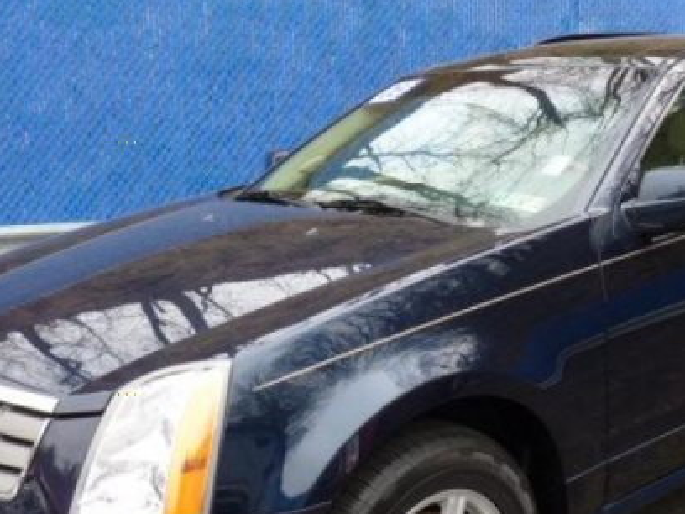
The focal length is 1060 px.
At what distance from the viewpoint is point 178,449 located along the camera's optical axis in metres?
2.32

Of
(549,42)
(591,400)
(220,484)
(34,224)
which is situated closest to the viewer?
(220,484)

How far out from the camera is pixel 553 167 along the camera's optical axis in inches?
128

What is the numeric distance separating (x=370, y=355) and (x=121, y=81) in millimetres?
5650

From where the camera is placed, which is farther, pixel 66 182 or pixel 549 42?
pixel 66 182

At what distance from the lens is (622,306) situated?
302 cm

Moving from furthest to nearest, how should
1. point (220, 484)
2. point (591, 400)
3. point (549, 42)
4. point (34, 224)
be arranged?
1. point (34, 224)
2. point (549, 42)
3. point (591, 400)
4. point (220, 484)

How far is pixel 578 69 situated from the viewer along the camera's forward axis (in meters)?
3.68

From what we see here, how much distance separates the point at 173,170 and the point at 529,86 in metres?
4.61

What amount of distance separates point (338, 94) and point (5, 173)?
2.42 meters

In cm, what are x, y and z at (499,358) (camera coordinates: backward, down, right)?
(-272, 26, 41)

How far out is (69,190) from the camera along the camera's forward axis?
7.78 meters

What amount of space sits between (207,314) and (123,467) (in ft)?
1.53

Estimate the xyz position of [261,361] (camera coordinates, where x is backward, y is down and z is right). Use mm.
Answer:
(-2400, 237, -181)

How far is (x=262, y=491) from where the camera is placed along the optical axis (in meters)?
2.33

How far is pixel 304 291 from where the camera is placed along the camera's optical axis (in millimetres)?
2688

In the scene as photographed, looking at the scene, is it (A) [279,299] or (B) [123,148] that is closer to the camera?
(A) [279,299]

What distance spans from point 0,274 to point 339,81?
5.03 metres

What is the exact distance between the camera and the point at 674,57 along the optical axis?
11.8ft

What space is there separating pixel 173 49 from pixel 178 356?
5.63 metres

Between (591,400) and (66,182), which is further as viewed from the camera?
(66,182)

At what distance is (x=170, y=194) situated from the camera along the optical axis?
7897 mm

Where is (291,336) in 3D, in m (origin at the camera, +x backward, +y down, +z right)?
(-2.46, 0.18, -0.12)
